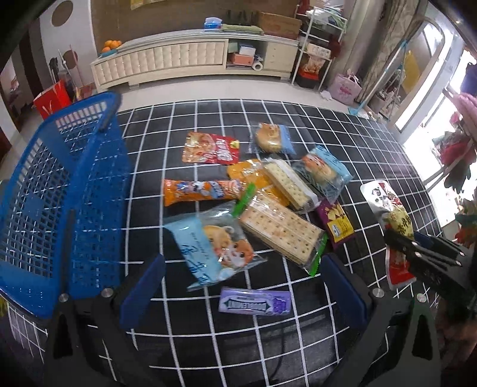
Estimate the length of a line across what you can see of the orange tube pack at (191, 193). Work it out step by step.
Physical size ≈ 10.2 cm
Edges: (163, 193), (241, 193)
Size in the image = 241 − 163 = 78 px
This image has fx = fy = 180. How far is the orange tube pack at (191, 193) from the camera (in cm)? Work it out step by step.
Depth = focal length × physical size ÷ size in the image = 180 × 10.2 ÷ 78 = 23.5 cm
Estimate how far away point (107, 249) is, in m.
0.157
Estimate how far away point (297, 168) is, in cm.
27.1
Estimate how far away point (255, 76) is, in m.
1.328
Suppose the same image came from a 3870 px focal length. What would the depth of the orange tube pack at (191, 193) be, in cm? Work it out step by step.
Depth = focal length × physical size ÷ size in the image = 3870 × 10.2 ÷ 78 = 506.1 cm
